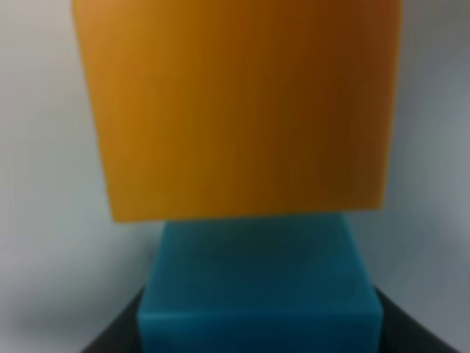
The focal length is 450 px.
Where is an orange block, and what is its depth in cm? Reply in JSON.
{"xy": [237, 107], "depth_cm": 8.4}
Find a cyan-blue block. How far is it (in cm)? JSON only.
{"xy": [260, 284], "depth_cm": 10.2}
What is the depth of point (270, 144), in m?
0.09
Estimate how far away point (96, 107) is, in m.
0.08
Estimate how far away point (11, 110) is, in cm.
11.1
